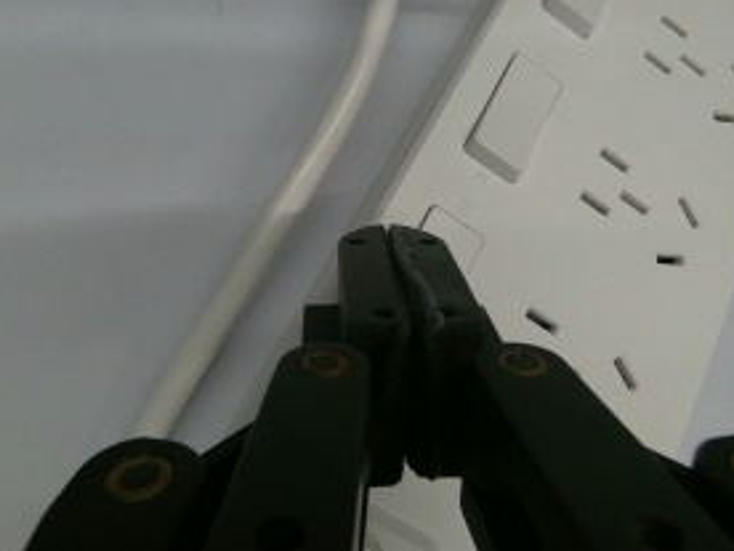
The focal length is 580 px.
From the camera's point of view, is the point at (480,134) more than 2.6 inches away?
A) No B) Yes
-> B
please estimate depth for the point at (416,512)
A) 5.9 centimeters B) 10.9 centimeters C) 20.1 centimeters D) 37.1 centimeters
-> B
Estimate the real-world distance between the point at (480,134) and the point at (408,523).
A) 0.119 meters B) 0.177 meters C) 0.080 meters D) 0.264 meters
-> C
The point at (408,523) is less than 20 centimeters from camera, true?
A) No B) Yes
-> B
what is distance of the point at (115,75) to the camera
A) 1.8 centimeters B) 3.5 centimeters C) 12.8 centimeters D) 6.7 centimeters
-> C
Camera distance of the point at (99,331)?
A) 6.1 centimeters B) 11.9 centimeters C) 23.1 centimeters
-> B
